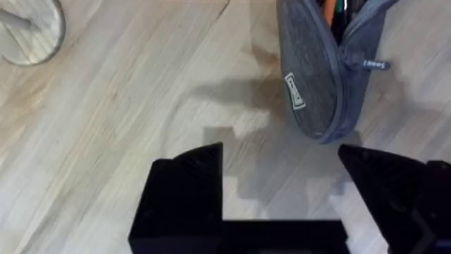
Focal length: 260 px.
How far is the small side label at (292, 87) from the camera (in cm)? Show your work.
True size: about 3.9 cm
Opposite edges: (287, 74), (300, 108)
Size in pixels = sqrt((300 - 287)^2 + (108 - 74)^2) = 36 px
Depth = focal length * true size / size in pixels = 260 * 3.9 / 36 = 28.2 cm
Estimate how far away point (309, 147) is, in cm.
30.7
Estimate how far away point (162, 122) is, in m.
0.327
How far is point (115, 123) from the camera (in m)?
0.334
